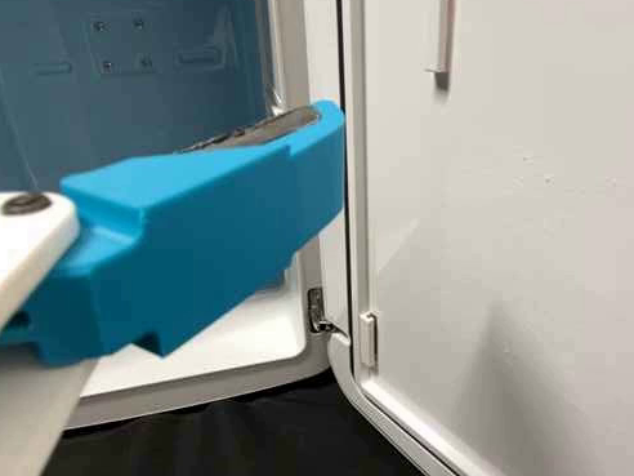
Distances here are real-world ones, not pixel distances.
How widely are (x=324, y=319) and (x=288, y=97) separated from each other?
0.138 m

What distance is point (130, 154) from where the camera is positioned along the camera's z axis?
0.504 metres

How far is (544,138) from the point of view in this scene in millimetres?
189

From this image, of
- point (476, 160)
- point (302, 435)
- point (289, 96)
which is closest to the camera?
point (476, 160)

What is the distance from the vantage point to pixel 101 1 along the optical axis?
1.456 feet

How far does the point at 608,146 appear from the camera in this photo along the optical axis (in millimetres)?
172

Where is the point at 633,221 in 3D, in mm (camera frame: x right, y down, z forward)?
(98, -5, 173)

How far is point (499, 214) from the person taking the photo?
216 mm

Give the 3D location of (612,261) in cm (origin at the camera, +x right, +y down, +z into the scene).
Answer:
(9.7, 0.8, 18.3)

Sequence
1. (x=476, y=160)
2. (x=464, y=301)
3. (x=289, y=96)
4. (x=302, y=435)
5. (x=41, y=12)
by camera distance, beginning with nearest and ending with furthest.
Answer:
(x=476, y=160) → (x=464, y=301) → (x=289, y=96) → (x=302, y=435) → (x=41, y=12)

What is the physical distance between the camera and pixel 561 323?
8.21 inches

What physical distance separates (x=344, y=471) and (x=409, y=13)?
25.0cm

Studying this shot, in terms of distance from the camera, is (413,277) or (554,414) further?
(413,277)

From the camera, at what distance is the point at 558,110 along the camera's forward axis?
18.2 centimetres

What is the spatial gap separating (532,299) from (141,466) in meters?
0.255

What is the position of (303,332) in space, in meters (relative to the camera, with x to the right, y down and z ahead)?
(-0.009, 0.062, 0.369)

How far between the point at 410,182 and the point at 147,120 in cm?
31.5

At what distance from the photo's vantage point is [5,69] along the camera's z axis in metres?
0.449

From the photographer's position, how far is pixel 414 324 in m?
0.285

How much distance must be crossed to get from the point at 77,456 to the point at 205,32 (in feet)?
1.080

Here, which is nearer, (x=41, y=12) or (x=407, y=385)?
(x=407, y=385)

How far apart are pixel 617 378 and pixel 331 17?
189 millimetres

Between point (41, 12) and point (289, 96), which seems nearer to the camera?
point (289, 96)
